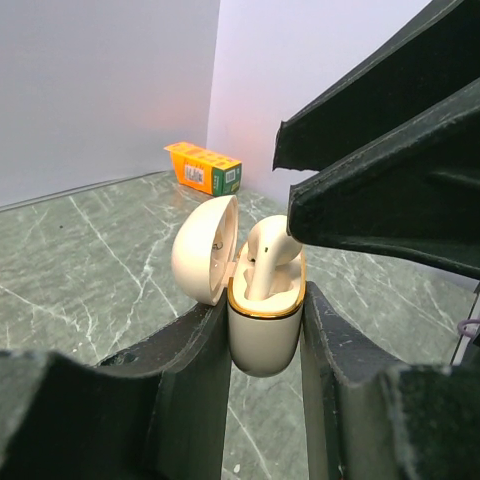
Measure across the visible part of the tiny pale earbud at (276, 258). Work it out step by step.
True size ≈ 1.4 cm
Edges: (248, 258), (294, 258)
Apparent size = 294 − 248 = 46 px
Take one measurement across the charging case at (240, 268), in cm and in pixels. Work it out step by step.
True size ≈ 5.0 cm
Edges: (196, 208), (296, 345)
Apparent size = √((296 − 196)² + (345 − 208)²) = 170 px
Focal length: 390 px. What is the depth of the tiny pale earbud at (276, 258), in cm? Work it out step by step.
Depth = focal length × true size / apparent size = 390 × 1.4 / 46 = 11.9 cm
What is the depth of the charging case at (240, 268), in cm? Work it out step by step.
Depth = focal length × true size / apparent size = 390 × 5.0 / 170 = 11.5 cm
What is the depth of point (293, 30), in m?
0.772
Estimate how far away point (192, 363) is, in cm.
7.8
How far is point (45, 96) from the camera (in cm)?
65.9
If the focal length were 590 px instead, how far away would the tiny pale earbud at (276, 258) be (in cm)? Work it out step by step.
Depth = focal length × true size / apparent size = 590 × 1.4 / 46 = 18.0 cm
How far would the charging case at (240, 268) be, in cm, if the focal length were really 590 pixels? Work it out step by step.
Depth = focal length × true size / apparent size = 590 × 5.0 / 170 = 17.4 cm
